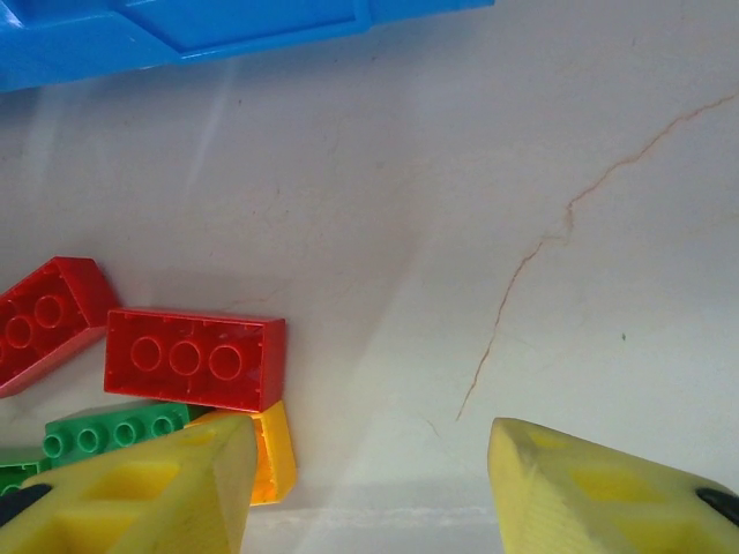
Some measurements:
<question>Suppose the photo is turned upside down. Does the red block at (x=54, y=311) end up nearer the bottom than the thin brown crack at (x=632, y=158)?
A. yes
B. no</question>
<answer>B.</answer>
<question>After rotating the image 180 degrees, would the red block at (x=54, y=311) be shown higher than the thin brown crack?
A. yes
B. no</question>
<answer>A.</answer>
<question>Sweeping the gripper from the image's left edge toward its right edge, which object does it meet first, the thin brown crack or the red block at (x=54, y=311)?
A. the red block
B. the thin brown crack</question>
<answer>A.</answer>
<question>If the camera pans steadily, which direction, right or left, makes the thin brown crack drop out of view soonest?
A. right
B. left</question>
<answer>B.</answer>
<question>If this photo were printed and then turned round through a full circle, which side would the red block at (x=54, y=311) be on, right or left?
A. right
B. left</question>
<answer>B.</answer>
